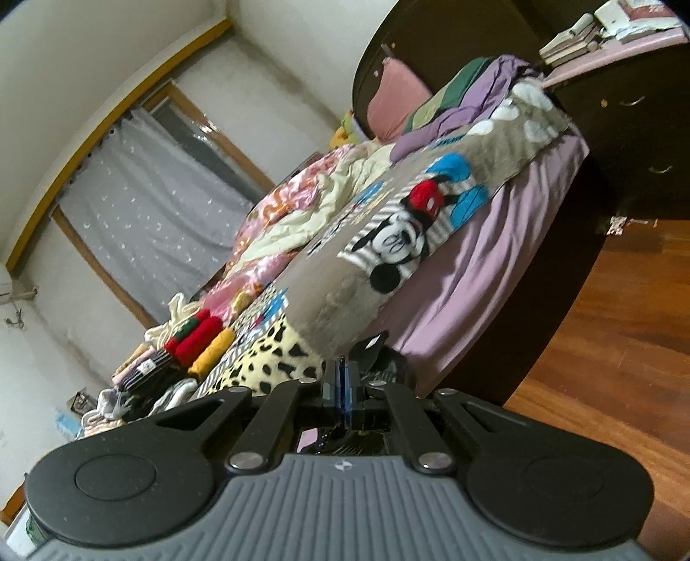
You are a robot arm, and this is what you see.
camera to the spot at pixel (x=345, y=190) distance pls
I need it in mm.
1387 millimeters
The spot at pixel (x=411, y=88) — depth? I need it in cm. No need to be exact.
121 centimeters
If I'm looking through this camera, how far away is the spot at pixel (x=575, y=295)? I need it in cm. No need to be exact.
69 centimeters
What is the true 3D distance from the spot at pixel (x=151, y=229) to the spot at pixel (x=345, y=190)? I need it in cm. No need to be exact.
167 centimeters
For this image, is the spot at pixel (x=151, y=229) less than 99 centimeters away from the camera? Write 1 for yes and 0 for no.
0
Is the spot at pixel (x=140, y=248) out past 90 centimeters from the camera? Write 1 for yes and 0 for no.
1
